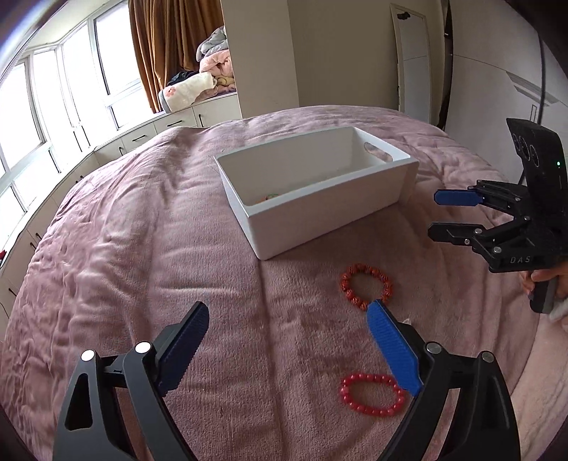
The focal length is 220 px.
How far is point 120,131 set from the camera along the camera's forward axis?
4.578ft

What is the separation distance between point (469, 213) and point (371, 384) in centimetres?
36.9

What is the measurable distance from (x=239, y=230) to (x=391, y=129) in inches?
24.47

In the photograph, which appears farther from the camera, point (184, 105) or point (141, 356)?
point (184, 105)

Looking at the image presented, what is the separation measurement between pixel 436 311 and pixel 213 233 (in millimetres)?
354

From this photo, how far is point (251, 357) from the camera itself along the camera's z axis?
0.702 ft

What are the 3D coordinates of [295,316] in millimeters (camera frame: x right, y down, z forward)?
(10, 85, 248)

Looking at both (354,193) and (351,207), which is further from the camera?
(351,207)

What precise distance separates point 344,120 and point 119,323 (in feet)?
2.688

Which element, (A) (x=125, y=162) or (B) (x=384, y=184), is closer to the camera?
(B) (x=384, y=184)

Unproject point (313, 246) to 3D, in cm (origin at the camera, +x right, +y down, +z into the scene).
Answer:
(3.9, 0.3, 31.7)

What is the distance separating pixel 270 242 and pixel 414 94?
1.877 m

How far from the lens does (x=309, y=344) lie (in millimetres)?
224

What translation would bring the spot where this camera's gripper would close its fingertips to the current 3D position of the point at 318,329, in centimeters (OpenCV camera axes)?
(3.7, 6.3, 10.6)

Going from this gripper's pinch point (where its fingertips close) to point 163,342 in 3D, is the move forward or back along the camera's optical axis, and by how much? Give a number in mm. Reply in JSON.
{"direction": "back", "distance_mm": 58}

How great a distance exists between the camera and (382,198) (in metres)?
0.338

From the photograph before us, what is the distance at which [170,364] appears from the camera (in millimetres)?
66

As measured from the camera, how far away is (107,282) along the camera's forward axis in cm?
26.1

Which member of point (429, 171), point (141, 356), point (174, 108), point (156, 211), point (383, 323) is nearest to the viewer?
point (141, 356)

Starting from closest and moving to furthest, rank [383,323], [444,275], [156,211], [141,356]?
[141,356], [383,323], [444,275], [156,211]

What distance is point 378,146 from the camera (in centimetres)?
36.4

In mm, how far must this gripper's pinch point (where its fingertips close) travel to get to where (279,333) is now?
127

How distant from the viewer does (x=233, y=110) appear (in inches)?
56.76

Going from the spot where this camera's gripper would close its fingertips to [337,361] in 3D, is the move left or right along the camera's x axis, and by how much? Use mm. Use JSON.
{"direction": "right", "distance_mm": 57}

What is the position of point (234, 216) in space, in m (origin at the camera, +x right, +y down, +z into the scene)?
(-0.089, -0.049, 0.368)

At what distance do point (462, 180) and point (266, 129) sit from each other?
619 millimetres

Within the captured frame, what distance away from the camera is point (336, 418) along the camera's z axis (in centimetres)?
16.8
